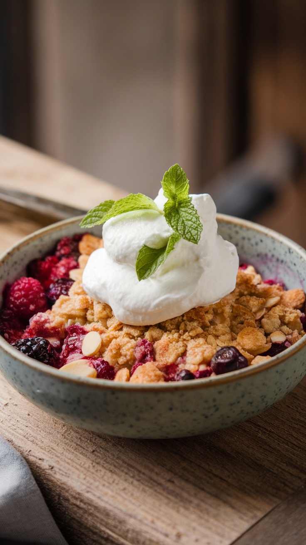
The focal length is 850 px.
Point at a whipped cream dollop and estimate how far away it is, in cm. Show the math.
Position in the image: (171, 277)
Edge pixels: (82, 281), (236, 253)
Size in pixels = sqrt((236 - 82)^2 + (281 - 253)^2) = 157 px
Physical size: about 7.2 cm
Depth = focal length * physical size / size in pixels = 850 * 7.2 / 157 = 39.0 cm
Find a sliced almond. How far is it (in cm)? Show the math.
Position in the image: (80, 369)
Edge pixels: (62, 366), (96, 372)
Size in pixels = sqrt((96 - 62)^2 + (372 - 366)^2) = 35 px
Physical size: about 1.5 cm
Depth = focal length * physical size / size in pixels = 850 * 1.5 / 35 = 36.4 cm
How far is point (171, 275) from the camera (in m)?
0.39
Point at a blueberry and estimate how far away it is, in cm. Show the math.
Position in the image: (227, 360)
Edge pixels: (210, 363), (245, 357)
Size in pixels = sqrt((245 - 210)^2 + (363 - 357)^2) = 36 px
Physical size: about 1.5 cm
Depth = focal length * physical size / size in pixels = 850 * 1.5 / 36 = 35.4 cm
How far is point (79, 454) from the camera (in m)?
0.37
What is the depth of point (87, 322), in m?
0.40
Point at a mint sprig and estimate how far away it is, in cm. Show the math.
Position in the image: (171, 212)
Edge pixels: (82, 227), (194, 207)
Size in pixels = sqrt((194 - 82)^2 + (227 - 207)^2) = 114 px
Physical size: about 5.3 cm
Depth = focal length * physical size / size in pixels = 850 * 5.3 / 114 = 39.5 cm
